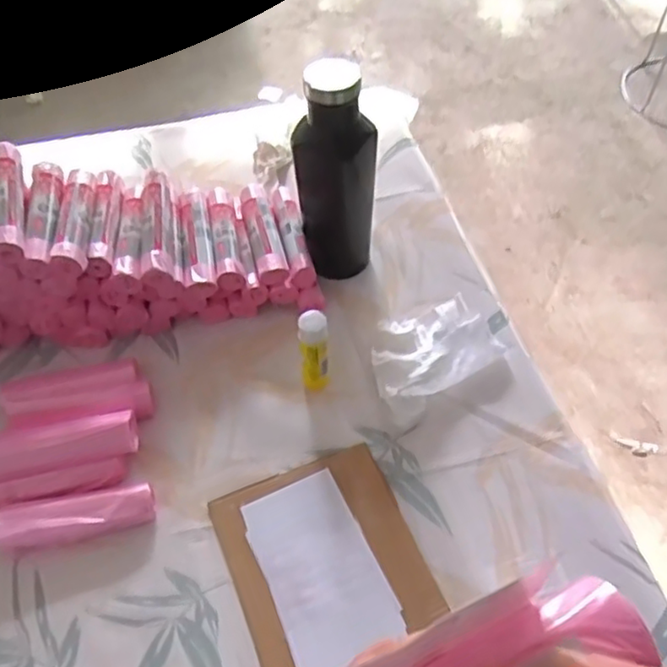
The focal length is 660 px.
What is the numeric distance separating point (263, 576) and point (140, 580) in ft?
0.302

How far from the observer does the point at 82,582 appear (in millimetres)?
493

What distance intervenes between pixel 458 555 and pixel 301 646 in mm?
135

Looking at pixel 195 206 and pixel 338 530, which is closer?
pixel 338 530

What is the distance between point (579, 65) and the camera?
5.303 ft

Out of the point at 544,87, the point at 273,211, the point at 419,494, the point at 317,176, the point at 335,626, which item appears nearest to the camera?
the point at 335,626

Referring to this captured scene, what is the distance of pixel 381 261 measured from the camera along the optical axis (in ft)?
2.267

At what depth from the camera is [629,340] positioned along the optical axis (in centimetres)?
119.9

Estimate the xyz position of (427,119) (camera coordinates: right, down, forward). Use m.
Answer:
(0.230, -0.522, 1.606)

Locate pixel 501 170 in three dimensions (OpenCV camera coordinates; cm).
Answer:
(37.7, -36.4, 147.3)

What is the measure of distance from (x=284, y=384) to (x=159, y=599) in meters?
0.206

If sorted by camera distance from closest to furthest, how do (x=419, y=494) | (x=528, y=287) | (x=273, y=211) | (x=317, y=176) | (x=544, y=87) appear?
(x=419, y=494)
(x=317, y=176)
(x=273, y=211)
(x=528, y=287)
(x=544, y=87)

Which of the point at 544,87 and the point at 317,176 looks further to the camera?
the point at 544,87

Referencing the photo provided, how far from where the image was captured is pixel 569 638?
16.3 cm

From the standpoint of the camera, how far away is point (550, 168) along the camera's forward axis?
147.4 centimetres

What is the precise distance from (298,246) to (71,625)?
367 mm

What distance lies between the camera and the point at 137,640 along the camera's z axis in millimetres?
469

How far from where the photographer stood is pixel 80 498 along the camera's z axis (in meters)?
0.506

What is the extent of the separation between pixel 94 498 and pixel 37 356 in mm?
181

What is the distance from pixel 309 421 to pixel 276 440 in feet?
0.108

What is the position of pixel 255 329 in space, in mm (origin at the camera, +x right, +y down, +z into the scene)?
(-75, -4, 631)

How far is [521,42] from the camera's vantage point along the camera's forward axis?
175.9 centimetres

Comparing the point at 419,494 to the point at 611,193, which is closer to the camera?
the point at 419,494
